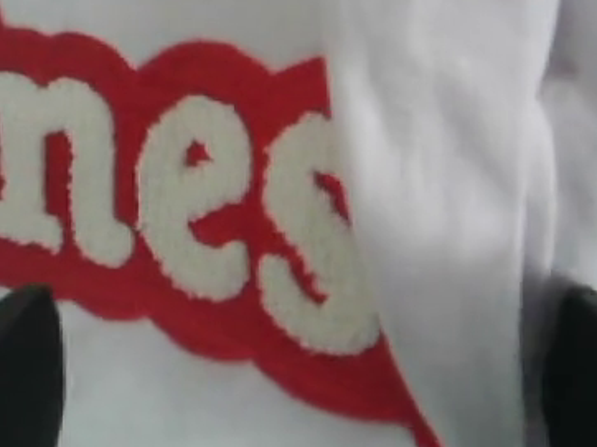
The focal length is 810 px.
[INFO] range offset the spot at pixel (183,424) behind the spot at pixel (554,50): 7.2 cm
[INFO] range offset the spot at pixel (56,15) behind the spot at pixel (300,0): 3.8 cm
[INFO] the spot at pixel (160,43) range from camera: 18.0 cm
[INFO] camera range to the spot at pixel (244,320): 18.2 cm
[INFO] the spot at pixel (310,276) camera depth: 16.7 cm
